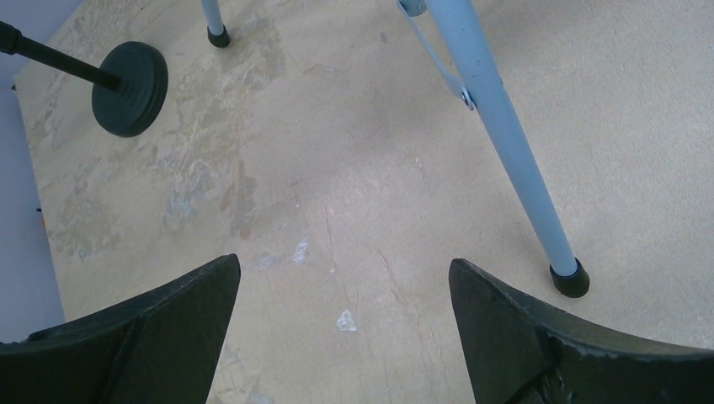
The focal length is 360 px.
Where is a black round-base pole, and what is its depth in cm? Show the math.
Location: (571, 285)
Opposite edges: (555, 285), (588, 274)
Apparent span = sqrt((588 - 555)**2 + (285 - 274)**2) = 35 px
Real span ~ 2.0 cm
Distance from the camera = focal length * real span / apparent span = 360 * 2.0 / 35 = 20.6 cm
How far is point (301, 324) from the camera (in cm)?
30.5
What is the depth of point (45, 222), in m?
0.464
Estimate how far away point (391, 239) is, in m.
0.282
